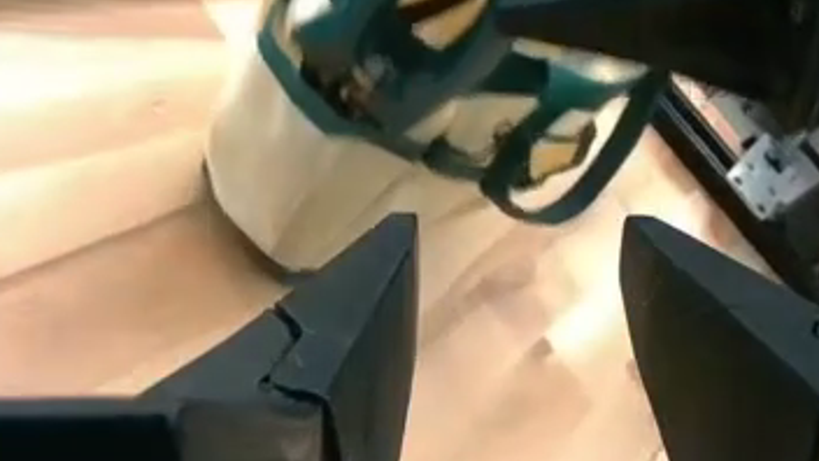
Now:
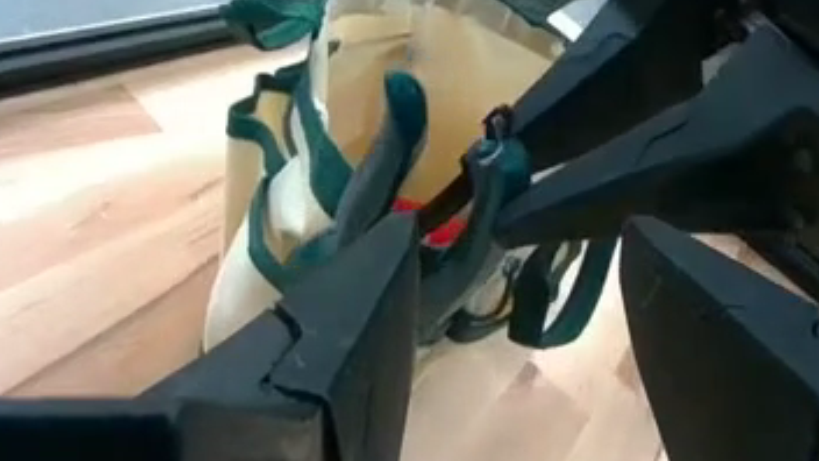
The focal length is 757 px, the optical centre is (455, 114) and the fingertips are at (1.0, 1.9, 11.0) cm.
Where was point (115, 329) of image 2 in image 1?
[153, 223]
